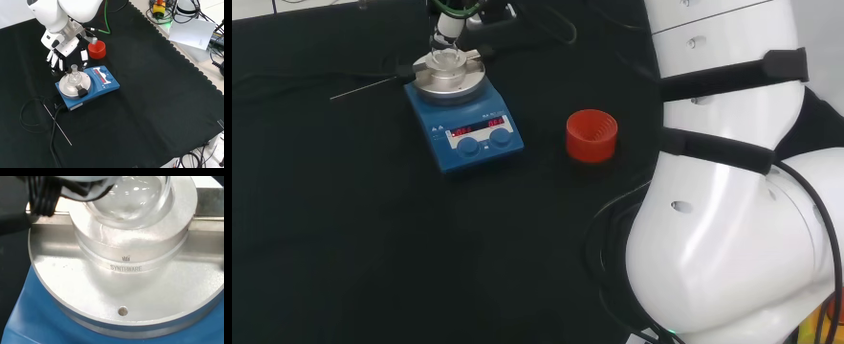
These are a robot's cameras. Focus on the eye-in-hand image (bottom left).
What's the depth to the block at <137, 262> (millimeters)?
185mm
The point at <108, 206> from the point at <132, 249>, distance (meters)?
0.028m
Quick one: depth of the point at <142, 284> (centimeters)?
18.9cm
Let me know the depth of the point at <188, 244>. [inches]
7.8in
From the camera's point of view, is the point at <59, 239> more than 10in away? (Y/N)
N
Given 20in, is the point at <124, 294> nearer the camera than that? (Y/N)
Y
